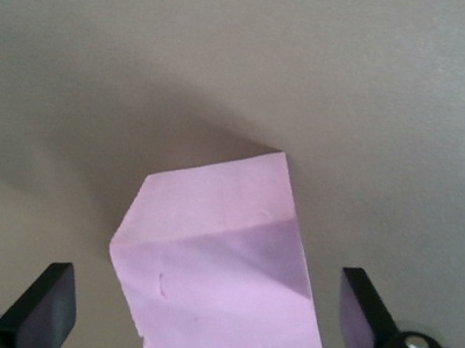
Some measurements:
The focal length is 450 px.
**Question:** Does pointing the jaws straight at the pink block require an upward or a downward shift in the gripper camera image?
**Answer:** Up

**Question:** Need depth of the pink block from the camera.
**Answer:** 142 millimeters

